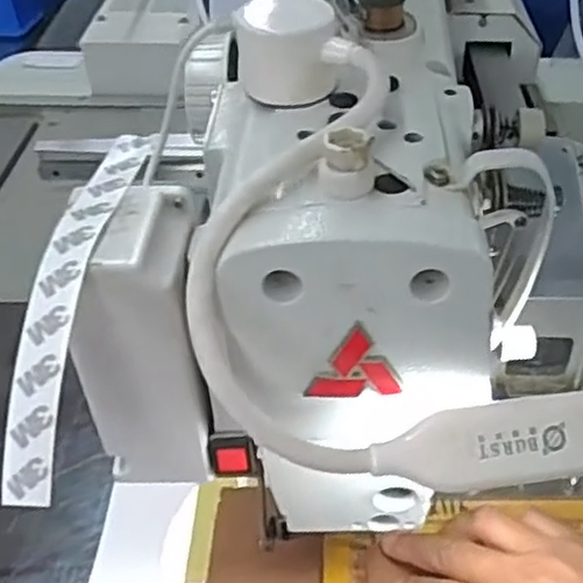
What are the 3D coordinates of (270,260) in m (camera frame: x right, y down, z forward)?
(-0.007, -0.011, 0.257)

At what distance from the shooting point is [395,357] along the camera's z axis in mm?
275

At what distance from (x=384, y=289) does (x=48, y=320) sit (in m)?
0.11

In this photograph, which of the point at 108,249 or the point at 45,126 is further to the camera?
the point at 45,126

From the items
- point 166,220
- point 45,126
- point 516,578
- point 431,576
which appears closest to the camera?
point 166,220

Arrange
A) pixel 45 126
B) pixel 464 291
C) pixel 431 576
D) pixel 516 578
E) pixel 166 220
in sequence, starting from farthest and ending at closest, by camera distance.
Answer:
1. pixel 45 126
2. pixel 431 576
3. pixel 516 578
4. pixel 166 220
5. pixel 464 291

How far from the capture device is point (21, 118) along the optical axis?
2.714 ft

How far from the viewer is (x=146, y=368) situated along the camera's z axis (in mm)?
291

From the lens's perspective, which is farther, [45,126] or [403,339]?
[45,126]

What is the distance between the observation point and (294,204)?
26.5 centimetres

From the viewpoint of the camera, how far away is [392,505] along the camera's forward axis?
0.36 m

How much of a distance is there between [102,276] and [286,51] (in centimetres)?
11.5

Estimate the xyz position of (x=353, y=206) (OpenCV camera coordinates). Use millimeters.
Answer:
(21, -29, 260)

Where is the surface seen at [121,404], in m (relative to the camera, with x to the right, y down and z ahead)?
(-0.065, 0.043, 0.307)

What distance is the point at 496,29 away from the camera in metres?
0.77

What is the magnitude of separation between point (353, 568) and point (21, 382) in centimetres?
25.1

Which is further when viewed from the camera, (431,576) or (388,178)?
(431,576)

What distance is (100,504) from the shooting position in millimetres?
476

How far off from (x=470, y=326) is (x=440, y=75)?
0.13 m

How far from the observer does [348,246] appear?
0.25 m

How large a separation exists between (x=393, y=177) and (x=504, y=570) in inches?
8.50

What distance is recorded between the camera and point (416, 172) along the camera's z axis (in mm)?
271
